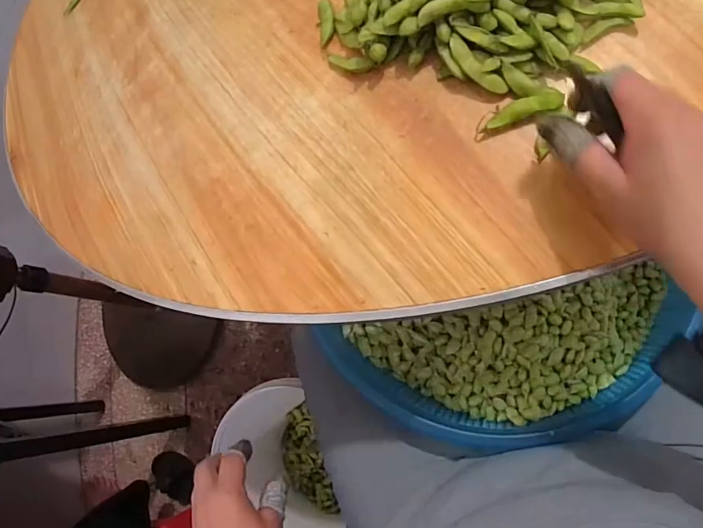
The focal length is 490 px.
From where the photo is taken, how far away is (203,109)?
0.370m

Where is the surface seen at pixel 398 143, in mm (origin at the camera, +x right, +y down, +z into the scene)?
(28, -79, 315)

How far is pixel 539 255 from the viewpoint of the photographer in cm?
27.6

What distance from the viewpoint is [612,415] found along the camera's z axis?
0.392 metres

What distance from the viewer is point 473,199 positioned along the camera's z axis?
0.966ft

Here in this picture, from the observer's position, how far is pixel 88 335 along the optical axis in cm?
135.4

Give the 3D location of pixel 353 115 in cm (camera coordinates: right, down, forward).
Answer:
(-0.3, -10.2, 32.8)

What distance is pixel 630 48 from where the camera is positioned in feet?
0.925

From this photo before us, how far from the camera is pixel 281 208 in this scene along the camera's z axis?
331 mm

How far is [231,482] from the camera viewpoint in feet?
1.206

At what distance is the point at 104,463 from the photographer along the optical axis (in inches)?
50.77

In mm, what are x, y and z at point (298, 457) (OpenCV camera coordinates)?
(-127, 386, 947)
